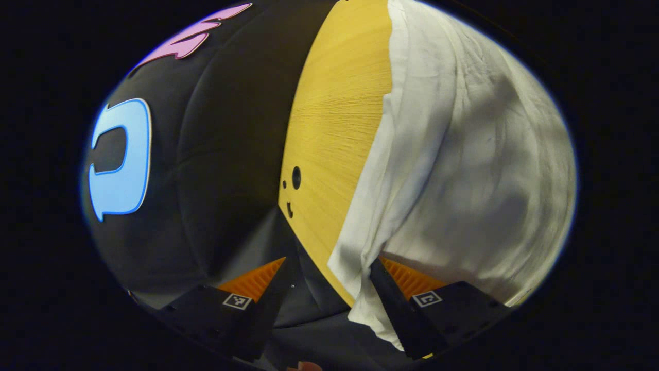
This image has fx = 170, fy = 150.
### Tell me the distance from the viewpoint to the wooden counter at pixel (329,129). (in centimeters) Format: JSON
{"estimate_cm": 26.1}

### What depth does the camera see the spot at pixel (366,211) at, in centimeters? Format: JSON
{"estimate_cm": 18.0}

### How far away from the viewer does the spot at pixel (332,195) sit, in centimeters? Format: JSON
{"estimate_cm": 25.0}

